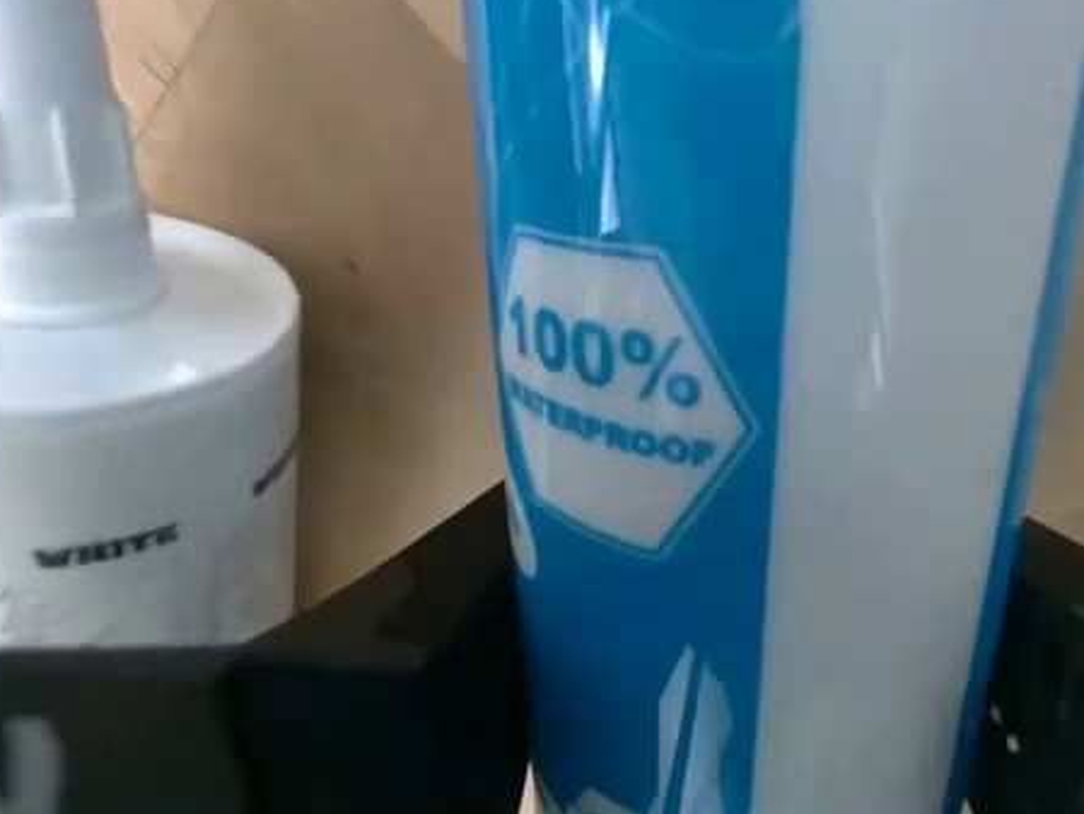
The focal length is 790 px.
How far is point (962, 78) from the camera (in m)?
0.051
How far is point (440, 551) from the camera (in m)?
0.076
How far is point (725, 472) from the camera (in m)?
0.061
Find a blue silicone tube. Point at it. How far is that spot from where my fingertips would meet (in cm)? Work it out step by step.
Where the fingertips would meet: at (736, 519), depth ≈ 10.9 cm
Blue silicone tube: at (781, 361), depth ≈ 5.8 cm
Forward = object depth − fingertip depth = 5.8 − 10.9 = -5.1 cm
Right of the fingertips ≈ -0.2 cm
Down from the fingertips ≈ -2.0 cm
Total distance = √(forward² + right² + down²) = √((-5.1)² + (-0.2)² + (-2.0)²) = 5.5 cm
